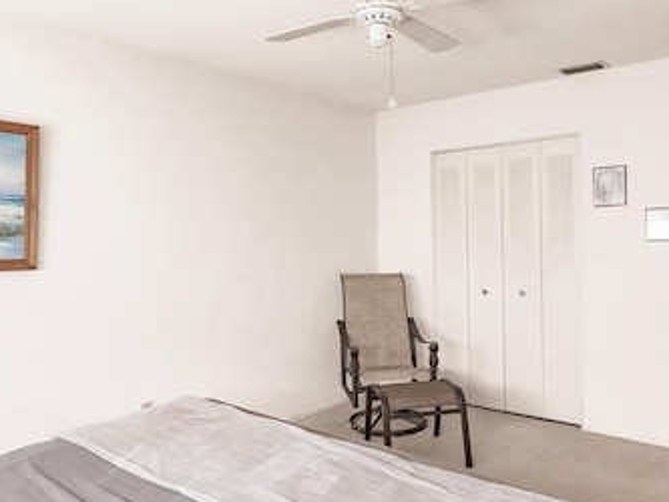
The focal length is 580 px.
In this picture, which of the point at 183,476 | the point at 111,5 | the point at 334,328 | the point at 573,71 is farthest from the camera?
the point at 334,328

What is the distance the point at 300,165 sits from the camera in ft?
14.5

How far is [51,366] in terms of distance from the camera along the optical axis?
3.12m

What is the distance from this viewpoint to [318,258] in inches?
179

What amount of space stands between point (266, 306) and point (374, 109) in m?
2.01

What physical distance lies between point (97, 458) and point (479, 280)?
329cm

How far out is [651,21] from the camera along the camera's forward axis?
296cm

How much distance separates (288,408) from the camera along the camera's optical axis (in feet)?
14.1

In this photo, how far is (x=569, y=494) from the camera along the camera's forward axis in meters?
3.00

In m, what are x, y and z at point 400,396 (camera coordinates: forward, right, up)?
(3.57, 0.41, -0.89)

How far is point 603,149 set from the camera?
3.87m

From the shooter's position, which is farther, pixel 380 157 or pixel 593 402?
pixel 380 157

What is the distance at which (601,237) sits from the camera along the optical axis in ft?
12.8

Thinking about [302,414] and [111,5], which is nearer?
[111,5]

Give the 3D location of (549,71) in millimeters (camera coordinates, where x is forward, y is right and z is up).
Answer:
(3871, 1463, 1218)

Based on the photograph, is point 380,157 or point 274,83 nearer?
point 274,83

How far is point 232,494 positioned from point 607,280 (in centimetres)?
309

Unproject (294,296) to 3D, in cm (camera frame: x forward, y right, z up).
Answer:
(435, -29, -33)

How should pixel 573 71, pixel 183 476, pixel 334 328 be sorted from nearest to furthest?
pixel 183 476 < pixel 573 71 < pixel 334 328

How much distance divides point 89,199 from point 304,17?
1532mm

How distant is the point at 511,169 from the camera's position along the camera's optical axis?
14.5ft

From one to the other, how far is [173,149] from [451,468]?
2.58m

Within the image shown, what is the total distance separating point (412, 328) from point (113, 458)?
2.91 m
